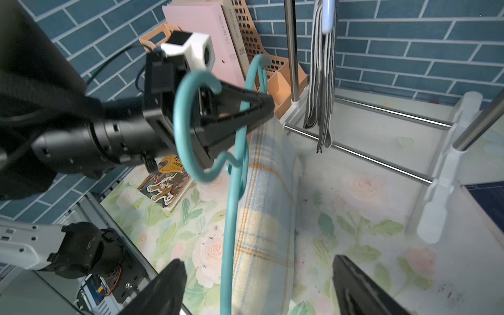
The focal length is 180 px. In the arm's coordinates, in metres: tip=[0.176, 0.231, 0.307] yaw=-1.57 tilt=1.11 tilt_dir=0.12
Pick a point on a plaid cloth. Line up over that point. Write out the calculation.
Plaid cloth: at (263, 268)
Where the gripper would land: (289, 290)
Offset right in the picture ~ -0.021 m
Offset up in the picture ~ 0.015 m
Picture right, in the arm's axes = (cos(yaw), sin(yaw)) = (cos(-1.57), sin(-1.57)) = (0.001, -1.000)
Picture up, in the arm's axes = (-sin(yaw), cos(yaw)) = (1.000, 0.001)
Move = offset right * picture right + offset up * picture up = -0.021 * (0.001, -1.000) + 0.015 * (1.000, 0.001) = (0.015, 0.021) m
Target = tip + move = (0.176, 0.231) + (0.015, 0.021) = (0.191, 0.252) m
Distance to move = sqrt(0.015**2 + 0.021**2) = 0.026 m
Already lined up (within 0.02 m)? 0.026 >= 0.02, so no
